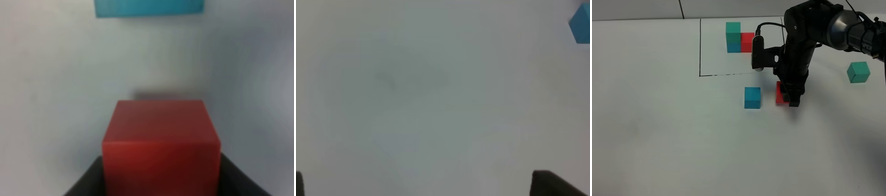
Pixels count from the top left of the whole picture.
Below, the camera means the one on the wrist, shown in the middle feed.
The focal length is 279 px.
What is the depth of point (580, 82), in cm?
36.5
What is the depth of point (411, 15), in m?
0.416
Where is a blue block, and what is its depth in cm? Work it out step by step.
Pixel: (581, 23)
Endpoints: (579, 7), (579, 43)
Apparent span = 43 - 7 = 36 px
Real span ≈ 5.1 cm
Distance = focal length × real span / apparent span = 279 × 5.1 / 36 = 39.5 cm
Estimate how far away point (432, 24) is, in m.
0.408
